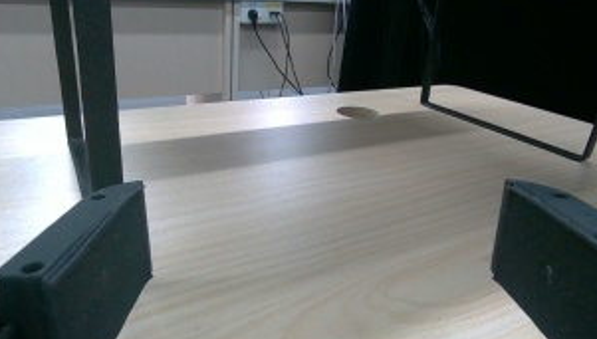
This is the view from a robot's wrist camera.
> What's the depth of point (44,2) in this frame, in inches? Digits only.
45.1
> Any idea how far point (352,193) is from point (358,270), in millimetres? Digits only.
82
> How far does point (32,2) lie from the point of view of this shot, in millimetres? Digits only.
1133
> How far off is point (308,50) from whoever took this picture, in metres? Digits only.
1.659
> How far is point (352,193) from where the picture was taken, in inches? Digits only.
10.9
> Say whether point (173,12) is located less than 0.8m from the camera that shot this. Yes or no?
No
